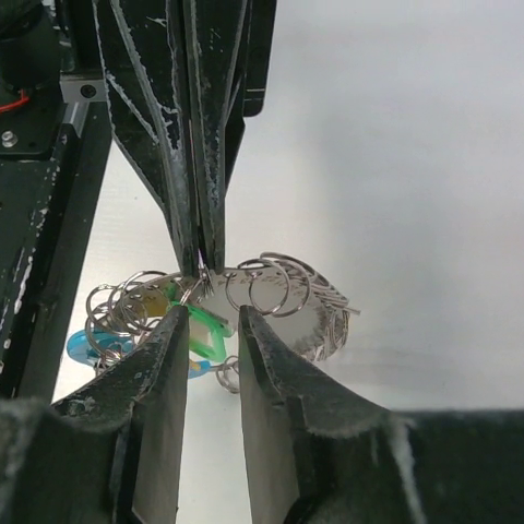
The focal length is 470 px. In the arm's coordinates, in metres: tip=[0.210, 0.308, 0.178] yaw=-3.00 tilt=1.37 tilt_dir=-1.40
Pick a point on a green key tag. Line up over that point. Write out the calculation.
Green key tag: pixel (201, 331)
Spot straight below the gripper: (242, 412)
Offset right in the picture ~ -0.007 m
Offset up in the picture ~ 0.002 m
Picture right, in the arm's axes = (cos(yaw), sin(yaw)) = (cos(-3.00), sin(-3.00)) = (-0.990, -0.141)
Picture up, in the arm's axes = (-sin(yaw), cos(yaw)) = (0.141, -0.990)
Move = offset right * picture right + offset up * picture up = -0.007 * (-0.990, -0.141) + 0.002 * (0.141, -0.990) = (0.007, -0.001) m
New position = tip + move = (0.210, 0.308) + (0.007, -0.001) = (0.217, 0.307) m
Distance to move = sqrt(0.007**2 + (-0.001)**2) = 0.007 m
Already lined up (within 0.02 m)? 0.007 < 0.02, so yes
